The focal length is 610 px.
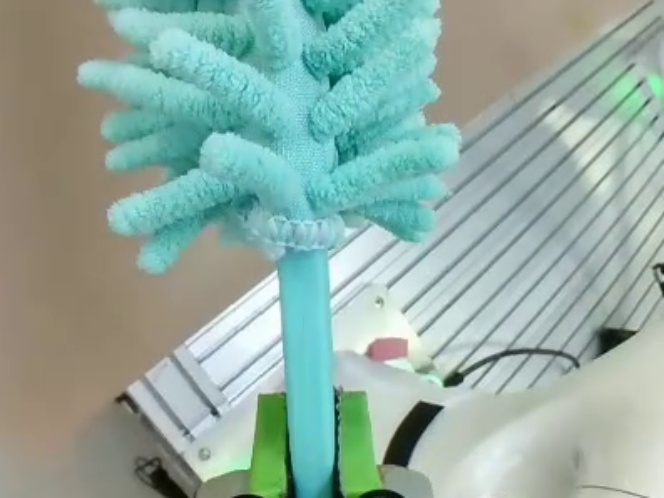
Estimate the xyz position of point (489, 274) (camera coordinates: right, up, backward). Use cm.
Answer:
(17.2, -2.7, -65.0)

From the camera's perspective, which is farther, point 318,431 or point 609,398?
point 609,398

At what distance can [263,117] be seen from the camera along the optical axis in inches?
4.00

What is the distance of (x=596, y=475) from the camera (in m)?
0.261

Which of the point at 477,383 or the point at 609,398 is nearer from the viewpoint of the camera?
the point at 609,398

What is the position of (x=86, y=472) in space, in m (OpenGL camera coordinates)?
(-0.484, -0.435, -1.073)

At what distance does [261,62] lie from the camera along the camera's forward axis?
104 millimetres

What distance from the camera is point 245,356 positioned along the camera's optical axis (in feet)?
1.691

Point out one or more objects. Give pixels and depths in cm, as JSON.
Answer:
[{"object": "duster", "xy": [273, 60], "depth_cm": 10.2}]

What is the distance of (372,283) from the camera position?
1.911 ft

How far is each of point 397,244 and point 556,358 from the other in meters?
0.261

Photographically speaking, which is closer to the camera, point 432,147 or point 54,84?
point 432,147

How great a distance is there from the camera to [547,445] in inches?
11.97

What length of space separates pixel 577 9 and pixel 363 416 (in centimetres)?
55.8

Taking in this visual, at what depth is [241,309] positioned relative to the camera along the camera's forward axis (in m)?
0.515

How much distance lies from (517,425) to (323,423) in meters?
0.232

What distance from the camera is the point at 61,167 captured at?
318 mm

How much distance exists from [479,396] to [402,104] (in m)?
0.295
